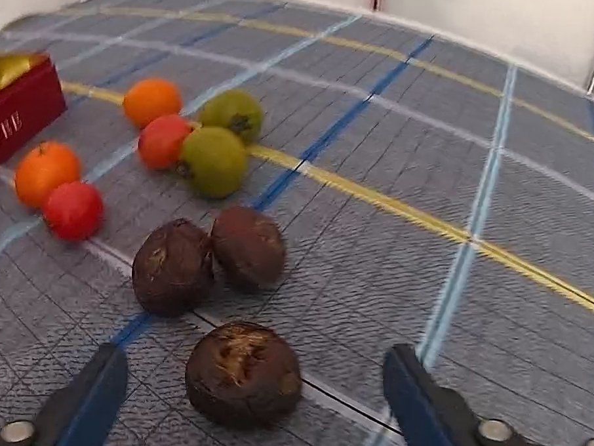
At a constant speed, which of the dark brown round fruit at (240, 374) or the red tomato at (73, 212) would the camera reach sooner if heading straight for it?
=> the dark brown round fruit
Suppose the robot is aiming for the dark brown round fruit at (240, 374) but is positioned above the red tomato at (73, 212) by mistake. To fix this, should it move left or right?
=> right
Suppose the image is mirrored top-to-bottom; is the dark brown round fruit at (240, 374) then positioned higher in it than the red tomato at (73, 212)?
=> yes
